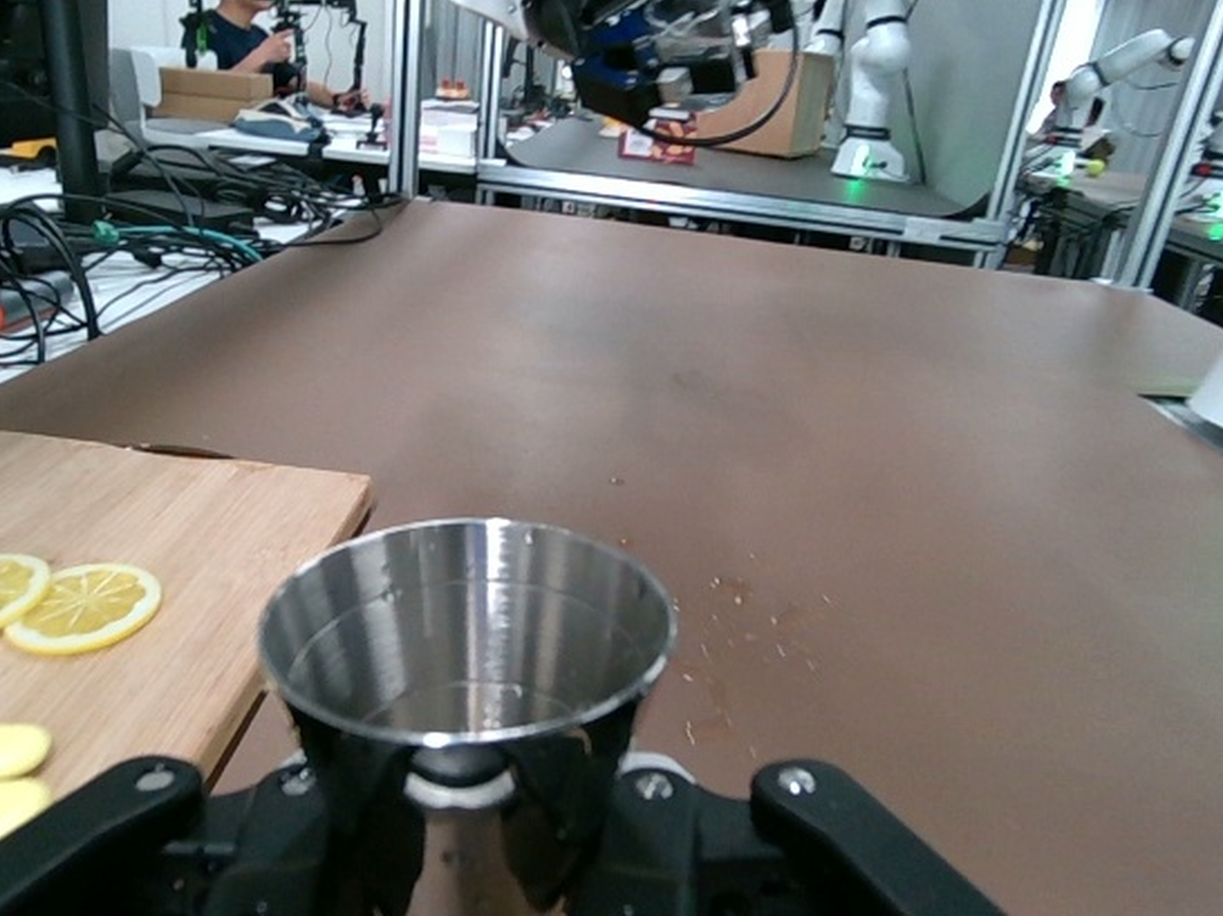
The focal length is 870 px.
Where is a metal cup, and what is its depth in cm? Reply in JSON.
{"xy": [460, 668], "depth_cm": 13.7}
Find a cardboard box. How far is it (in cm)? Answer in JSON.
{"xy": [191, 92], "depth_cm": 245.5}
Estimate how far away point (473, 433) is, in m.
0.610
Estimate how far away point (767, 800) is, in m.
0.099
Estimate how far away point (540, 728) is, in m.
0.090
